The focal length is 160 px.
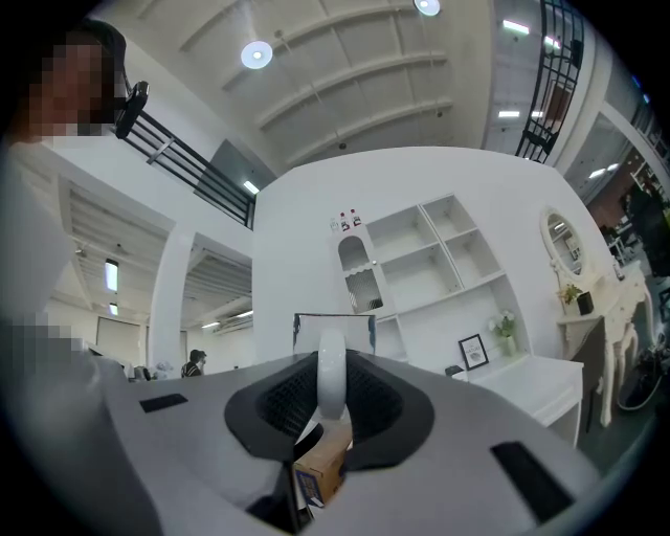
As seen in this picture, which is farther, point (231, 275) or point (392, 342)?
point (231, 275)

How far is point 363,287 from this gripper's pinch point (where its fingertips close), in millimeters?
866

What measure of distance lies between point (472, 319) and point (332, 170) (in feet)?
7.186

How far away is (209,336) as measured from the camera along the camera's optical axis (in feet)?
14.035

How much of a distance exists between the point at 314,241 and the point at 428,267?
41.72 inches

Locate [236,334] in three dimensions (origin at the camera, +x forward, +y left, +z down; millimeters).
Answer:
(3794, 2723, 1765)

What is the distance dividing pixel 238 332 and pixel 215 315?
3.204 feet

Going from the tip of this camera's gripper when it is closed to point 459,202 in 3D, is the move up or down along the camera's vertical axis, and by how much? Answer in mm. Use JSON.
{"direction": "up", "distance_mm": 527}

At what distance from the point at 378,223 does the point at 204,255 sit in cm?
197.2

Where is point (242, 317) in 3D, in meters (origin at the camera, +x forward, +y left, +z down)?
(3.712, 2.411, 1.231)

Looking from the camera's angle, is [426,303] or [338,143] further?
[338,143]

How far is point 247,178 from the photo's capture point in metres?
3.530

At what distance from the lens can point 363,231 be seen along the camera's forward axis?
1.071 m

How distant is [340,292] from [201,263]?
86.74 inches

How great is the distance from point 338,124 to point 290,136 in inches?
54.94

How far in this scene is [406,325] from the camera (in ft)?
3.311

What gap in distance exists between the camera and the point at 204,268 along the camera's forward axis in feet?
6.736

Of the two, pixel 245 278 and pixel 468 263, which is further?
pixel 245 278

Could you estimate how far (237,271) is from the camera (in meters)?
2.315

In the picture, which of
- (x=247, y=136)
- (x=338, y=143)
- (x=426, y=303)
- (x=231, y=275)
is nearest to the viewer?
(x=426, y=303)

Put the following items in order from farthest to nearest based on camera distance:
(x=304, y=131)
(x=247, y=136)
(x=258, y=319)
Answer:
(x=304, y=131)
(x=247, y=136)
(x=258, y=319)

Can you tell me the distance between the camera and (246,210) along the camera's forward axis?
229.3cm

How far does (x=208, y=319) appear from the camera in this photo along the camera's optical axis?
417.3cm

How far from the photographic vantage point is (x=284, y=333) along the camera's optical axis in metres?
1.367

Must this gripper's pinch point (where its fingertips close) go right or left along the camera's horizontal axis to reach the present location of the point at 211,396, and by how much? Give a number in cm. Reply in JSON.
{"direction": "left", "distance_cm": 4.1}

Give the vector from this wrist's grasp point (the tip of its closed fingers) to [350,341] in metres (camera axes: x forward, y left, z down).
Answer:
(0.008, -0.019, 0.001)

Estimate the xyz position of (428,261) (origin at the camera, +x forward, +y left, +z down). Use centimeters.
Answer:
(107.5, -70.1, -7.1)
